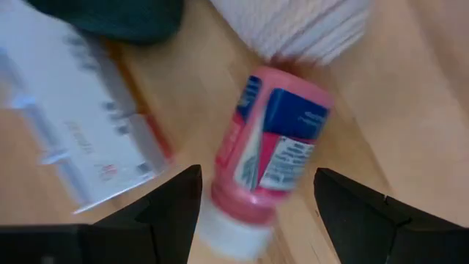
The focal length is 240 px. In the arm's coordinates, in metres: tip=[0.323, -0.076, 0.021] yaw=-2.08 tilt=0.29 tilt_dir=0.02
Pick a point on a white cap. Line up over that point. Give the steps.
White cap: pixel (234, 233)
Where the gripper would land: (258, 175)
Error right in the image ≈ -0.009 m
Error up in the image ≈ -0.022 m
Image right, in the arm's axes = (cos(yaw), sin(yaw)) = (cos(-2.08), sin(-2.08)) = (-0.487, -0.873)
Image up, in the arm's axes = (-sin(yaw), cos(yaw)) = (0.873, -0.487)
Move = error right × image right + error up × image up = -0.009 × (-0.487, -0.873) + (-0.022) × (0.873, -0.487) = (-0.015, 0.019) m
Goal = tip + move = (0.323, -0.076) + (-0.015, 0.019) = (0.308, -0.057) m
Distance to move = √((-0.015)² + 0.019²) = 0.024 m
Lined up to begin with (within 0.02 m)? 0.024 ≥ 0.02, so no
